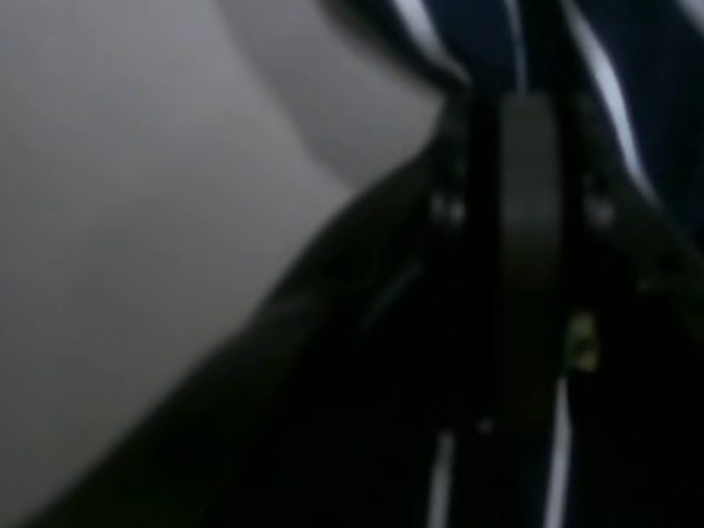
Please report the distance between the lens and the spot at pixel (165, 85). ~8.2 in.
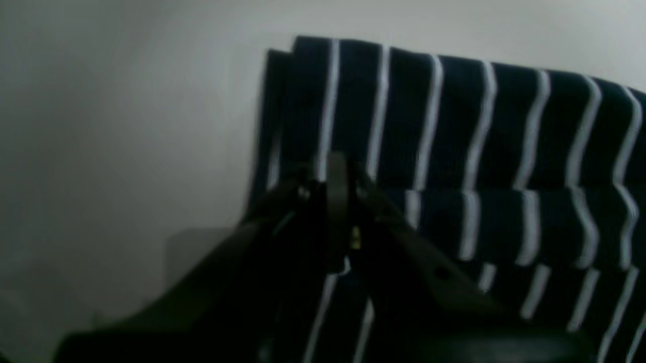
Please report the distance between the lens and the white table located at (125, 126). ~6.4 in.
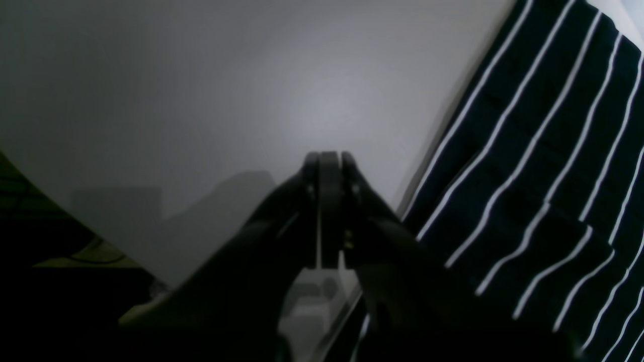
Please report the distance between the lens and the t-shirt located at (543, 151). ~7.7 in.
